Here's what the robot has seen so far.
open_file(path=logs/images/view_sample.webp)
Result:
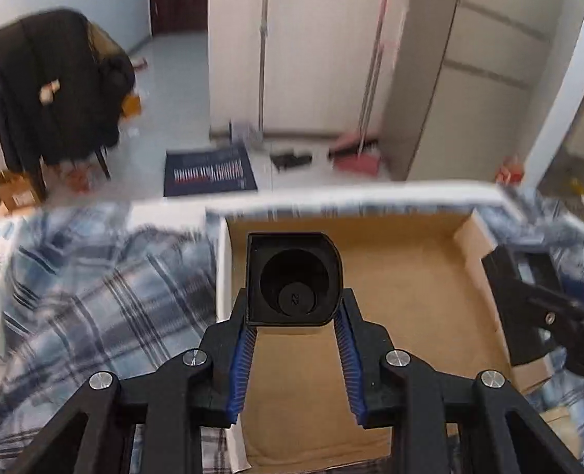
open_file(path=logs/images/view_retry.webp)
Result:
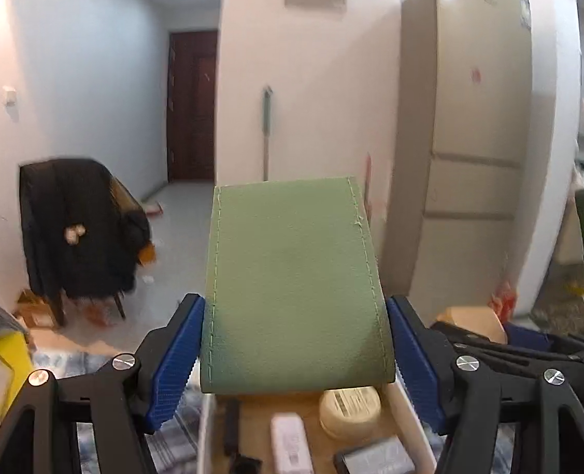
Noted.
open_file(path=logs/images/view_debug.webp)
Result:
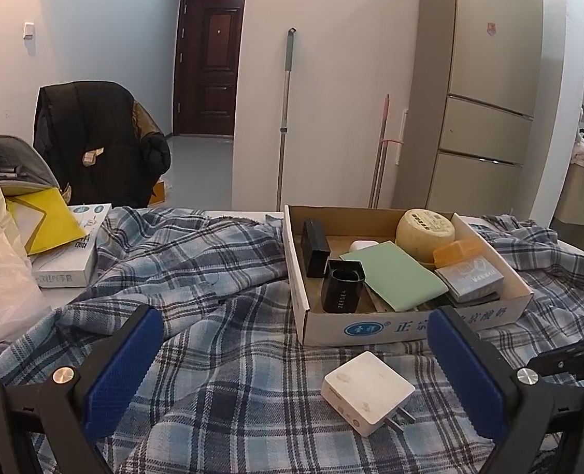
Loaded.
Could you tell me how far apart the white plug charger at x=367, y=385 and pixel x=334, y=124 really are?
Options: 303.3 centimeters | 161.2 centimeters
161.2 centimeters
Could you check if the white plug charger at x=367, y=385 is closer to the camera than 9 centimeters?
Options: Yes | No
No
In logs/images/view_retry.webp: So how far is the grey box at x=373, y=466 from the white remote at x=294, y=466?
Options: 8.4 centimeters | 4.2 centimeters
8.4 centimeters
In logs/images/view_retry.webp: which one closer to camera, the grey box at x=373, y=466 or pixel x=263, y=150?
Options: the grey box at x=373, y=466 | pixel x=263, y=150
the grey box at x=373, y=466
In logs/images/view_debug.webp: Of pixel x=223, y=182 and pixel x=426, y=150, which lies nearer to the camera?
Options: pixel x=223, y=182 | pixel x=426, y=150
pixel x=426, y=150
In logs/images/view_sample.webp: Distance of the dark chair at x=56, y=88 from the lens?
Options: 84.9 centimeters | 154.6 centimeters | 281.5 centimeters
84.9 centimeters
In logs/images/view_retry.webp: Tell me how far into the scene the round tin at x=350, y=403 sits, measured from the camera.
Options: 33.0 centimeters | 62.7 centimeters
33.0 centimeters
